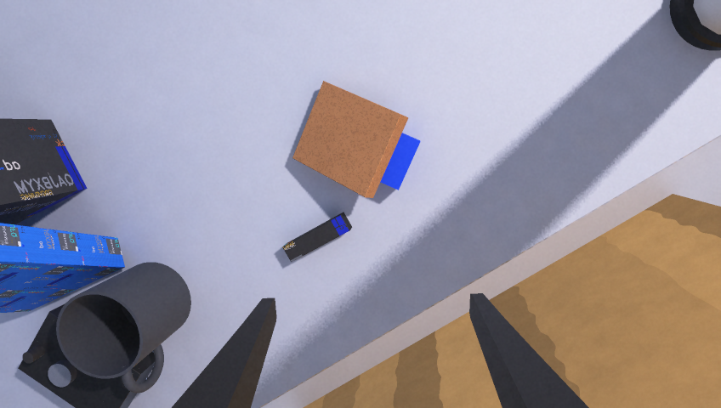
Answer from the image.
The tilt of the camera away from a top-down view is 11°.
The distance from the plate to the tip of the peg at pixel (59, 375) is 0.01 metres.
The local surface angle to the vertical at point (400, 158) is 90°.
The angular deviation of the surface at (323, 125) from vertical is 67°.
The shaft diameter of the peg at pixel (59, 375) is 0.03 metres.
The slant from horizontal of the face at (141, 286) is 90°.
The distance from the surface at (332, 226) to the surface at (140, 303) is 0.20 metres.
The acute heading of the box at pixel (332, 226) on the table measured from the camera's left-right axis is 30°.
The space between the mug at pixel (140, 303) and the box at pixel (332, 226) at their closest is 0.13 metres.
